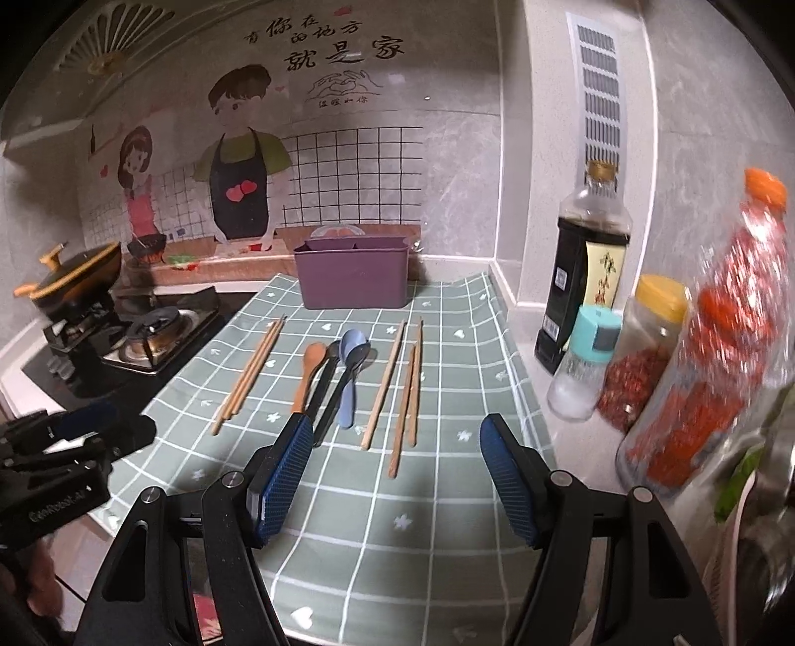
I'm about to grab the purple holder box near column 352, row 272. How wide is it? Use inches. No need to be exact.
about 7 in

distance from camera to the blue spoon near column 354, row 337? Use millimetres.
about 408 mm

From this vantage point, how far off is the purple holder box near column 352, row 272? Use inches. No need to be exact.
about 19 in

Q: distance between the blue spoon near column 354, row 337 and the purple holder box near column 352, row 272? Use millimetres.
about 128 mm

